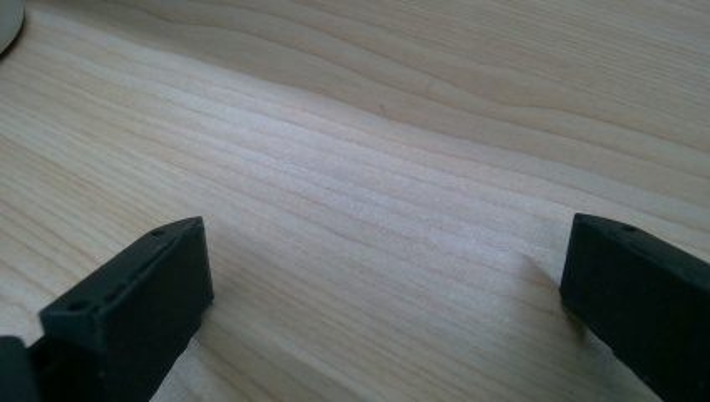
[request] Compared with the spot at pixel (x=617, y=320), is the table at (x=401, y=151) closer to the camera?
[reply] no
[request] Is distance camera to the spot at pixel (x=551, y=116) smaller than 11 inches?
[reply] yes
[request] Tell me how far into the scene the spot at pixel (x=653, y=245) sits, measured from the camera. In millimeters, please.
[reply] Approximately 65 millimeters.
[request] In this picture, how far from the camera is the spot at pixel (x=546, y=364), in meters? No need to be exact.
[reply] It's 0.09 meters away.
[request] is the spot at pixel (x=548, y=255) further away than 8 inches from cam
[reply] no
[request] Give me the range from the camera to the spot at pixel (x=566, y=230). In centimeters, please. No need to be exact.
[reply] It's about 11 centimeters away.
